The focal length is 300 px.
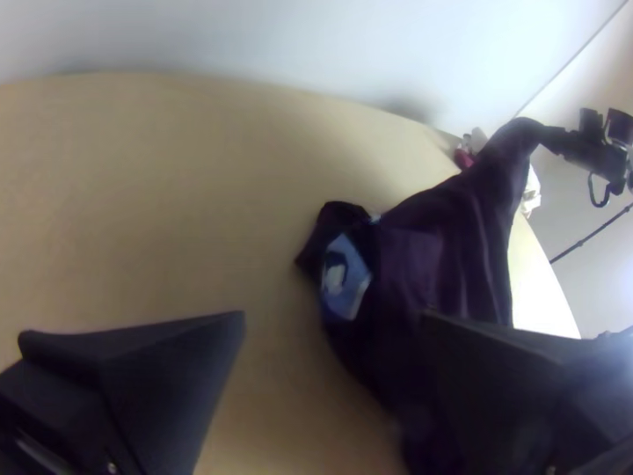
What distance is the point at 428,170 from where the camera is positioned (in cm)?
55.9

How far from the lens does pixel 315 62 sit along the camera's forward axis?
1.900ft

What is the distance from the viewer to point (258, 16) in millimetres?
442

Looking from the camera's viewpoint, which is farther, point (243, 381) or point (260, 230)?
point (260, 230)

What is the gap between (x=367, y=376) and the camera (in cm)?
25.4

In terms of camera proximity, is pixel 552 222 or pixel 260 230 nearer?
pixel 260 230

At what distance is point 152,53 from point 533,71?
1.127 metres

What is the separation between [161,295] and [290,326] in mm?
118

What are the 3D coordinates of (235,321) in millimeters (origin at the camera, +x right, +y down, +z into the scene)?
(-29, 29, 101)

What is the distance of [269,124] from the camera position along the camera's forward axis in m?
0.410

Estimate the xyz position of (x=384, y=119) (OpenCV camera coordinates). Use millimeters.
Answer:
(142, -251, 596)

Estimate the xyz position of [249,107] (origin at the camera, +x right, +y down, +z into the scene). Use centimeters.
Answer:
(-10.1, -19.2, 41.3)

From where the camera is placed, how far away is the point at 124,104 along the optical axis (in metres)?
0.312

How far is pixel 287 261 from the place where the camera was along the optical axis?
303 mm

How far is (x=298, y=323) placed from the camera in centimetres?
27.2

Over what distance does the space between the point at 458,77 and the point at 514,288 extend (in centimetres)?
61.3

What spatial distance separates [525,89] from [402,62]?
592 mm

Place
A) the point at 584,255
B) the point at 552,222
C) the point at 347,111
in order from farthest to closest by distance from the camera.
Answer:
1. the point at 552,222
2. the point at 584,255
3. the point at 347,111

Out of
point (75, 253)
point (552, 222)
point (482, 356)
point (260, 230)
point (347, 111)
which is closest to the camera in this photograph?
point (482, 356)

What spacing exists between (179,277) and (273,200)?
140 millimetres

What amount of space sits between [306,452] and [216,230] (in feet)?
0.722

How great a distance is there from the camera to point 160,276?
0.775 ft
